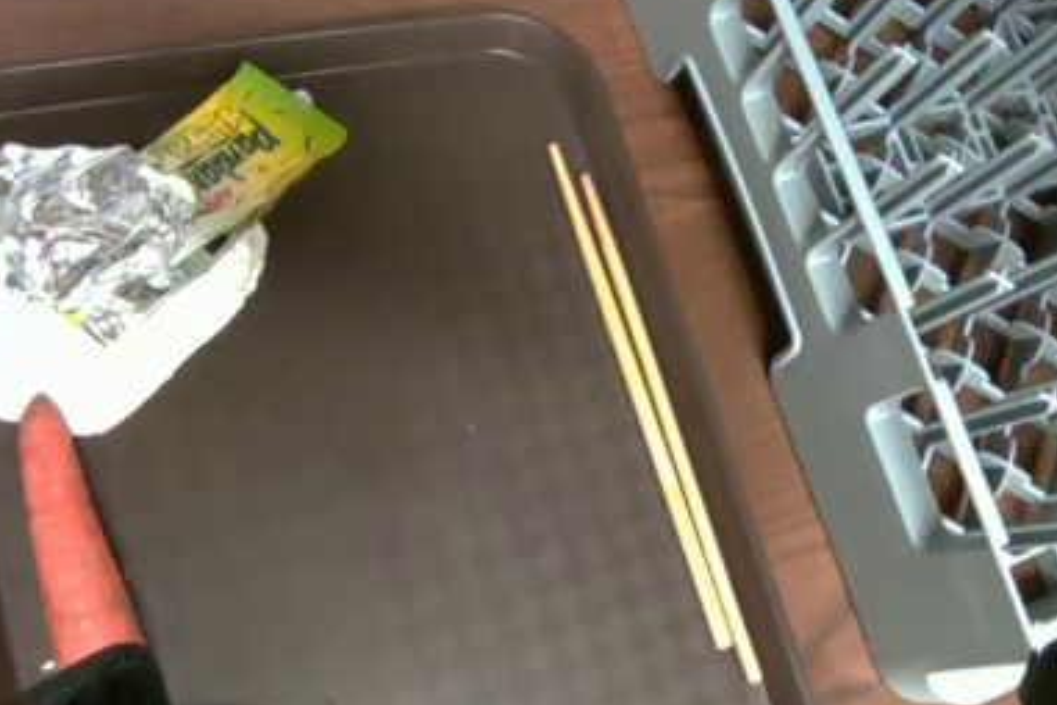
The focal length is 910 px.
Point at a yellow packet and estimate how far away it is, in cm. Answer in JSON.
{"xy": [245, 137], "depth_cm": 36.3}
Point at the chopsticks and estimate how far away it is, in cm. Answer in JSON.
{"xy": [647, 398], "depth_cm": 40.9}
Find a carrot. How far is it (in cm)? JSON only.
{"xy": [73, 567], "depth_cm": 30.9}
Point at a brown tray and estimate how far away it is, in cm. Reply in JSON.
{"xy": [400, 509], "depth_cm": 36.8}
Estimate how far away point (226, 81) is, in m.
0.386
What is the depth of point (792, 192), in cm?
39.5
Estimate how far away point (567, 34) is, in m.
0.445
